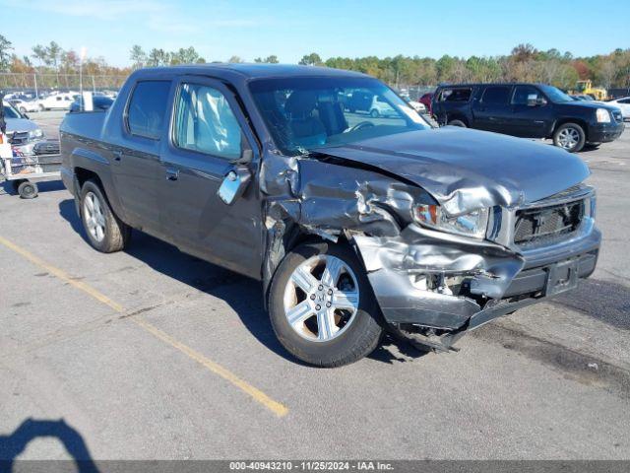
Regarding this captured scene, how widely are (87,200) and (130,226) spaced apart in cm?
84

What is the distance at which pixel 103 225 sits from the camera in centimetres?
625

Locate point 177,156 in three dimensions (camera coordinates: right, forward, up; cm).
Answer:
(-112, 463, 65)

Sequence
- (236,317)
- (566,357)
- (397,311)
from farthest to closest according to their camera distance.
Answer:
(236,317), (566,357), (397,311)

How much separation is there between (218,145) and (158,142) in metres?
0.83

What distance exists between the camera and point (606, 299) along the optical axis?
4832 mm

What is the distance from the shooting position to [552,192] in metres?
3.44

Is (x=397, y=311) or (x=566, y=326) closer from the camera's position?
(x=397, y=311)

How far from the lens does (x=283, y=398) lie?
11.2 ft

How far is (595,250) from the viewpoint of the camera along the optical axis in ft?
12.4

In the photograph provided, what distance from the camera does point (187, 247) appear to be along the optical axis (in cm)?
482

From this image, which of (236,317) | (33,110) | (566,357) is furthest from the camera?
(33,110)

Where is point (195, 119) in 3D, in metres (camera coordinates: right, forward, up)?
(-0.97, 4.61, 0.94)

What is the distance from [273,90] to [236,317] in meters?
1.81

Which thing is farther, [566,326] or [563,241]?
[566,326]

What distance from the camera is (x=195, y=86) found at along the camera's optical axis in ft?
15.3

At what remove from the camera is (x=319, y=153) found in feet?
12.3

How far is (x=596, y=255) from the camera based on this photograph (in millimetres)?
3809

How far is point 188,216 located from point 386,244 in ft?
6.63

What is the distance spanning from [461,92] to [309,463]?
16840 millimetres

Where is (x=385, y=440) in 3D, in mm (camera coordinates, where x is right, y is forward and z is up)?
(369, 2994, -1072)

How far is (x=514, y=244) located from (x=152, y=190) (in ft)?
10.3

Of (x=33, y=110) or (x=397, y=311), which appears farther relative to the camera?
(x=33, y=110)
